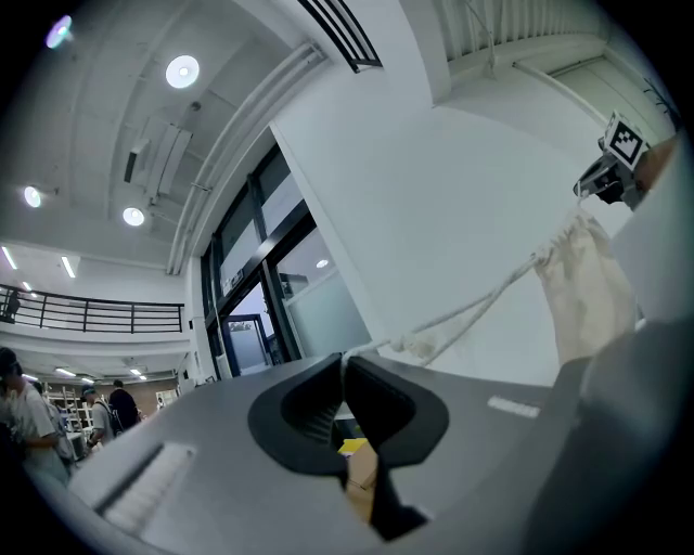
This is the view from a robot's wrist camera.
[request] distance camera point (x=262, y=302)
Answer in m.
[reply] It's about 2.116 metres away.
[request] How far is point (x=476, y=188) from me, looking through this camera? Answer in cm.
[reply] I'd estimate 62.9 centimetres.
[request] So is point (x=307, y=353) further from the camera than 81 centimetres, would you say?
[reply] yes
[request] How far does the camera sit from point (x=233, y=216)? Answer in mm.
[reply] Roughly 2916 millimetres from the viewpoint.
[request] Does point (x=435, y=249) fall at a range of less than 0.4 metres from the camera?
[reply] no
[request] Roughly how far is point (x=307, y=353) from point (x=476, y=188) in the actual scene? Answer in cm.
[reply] My estimate is 178.7 centimetres.
